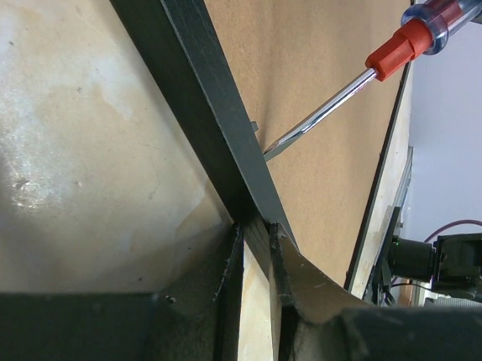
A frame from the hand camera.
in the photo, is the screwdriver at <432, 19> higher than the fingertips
Yes
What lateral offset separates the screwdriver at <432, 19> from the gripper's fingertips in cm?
Right 6.7 centimeters
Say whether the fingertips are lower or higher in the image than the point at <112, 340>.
Higher
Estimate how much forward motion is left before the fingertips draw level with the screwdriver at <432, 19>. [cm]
5.4 centimeters
